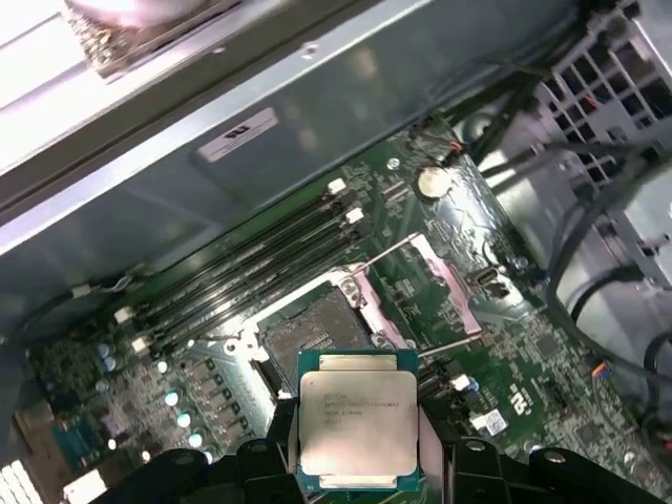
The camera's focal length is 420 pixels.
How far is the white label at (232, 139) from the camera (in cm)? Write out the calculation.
Real span ≈ 3.1 cm
Edge pixels: (203, 157), (274, 114)
Apparent span = sqrt((274 - 203)^2 + (157 - 114)^2) = 83 px
Distance from the camera = focal length * real span / apparent span = 420 * 3.1 / 83 = 15.7 cm
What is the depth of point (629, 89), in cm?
20.7
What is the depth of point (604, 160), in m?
0.249
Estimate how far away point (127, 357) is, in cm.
25.9
